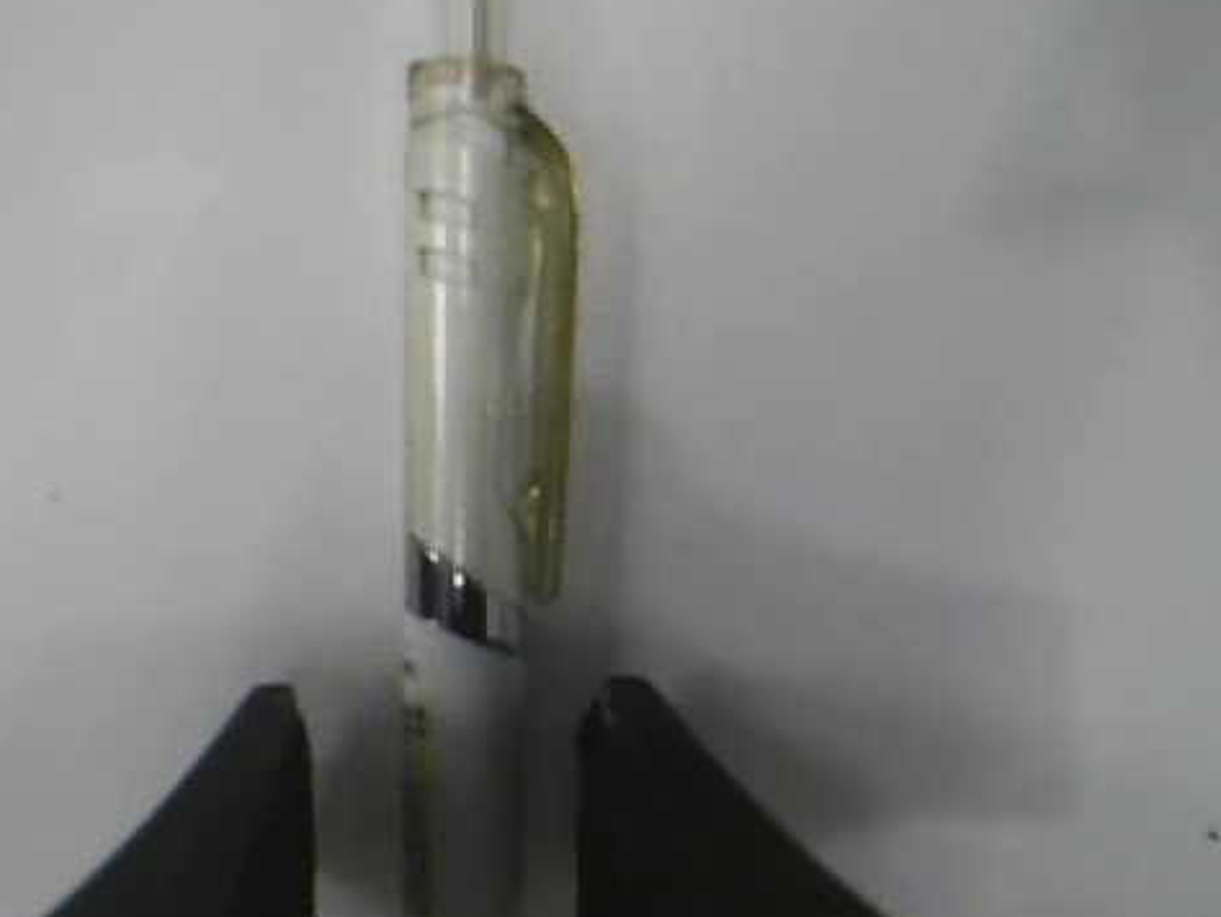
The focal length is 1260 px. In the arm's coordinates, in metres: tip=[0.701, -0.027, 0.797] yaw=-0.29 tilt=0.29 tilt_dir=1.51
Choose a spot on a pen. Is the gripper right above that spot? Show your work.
Pen: pixel (488, 173)
Where the gripper would land: (438, 718)
Offset right in the image ≈ 0.004 m
Offset up in the image ≈ 0.051 m
Image right, in the arm's axes = (cos(yaw), sin(yaw)) = (cos(-0.29), sin(-0.29)) = (0.958, -0.286)
Image up, in the arm's axes = (-sin(yaw), cos(yaw)) = (0.286, 0.958)
Move = offset right × image right + offset up × image up = 0.004 × (0.958, -0.286) + 0.051 × (0.286, 0.958) = (0.018, 0.048) m
New position = tip + move = (0.701, -0.027) + (0.018, 0.048) = (0.719, 0.021) m
Distance to move = √(0.018² + 0.048²) = 0.051 m
Lined up (within 0.02 m)? 0.051 ≥ 0.02, so no
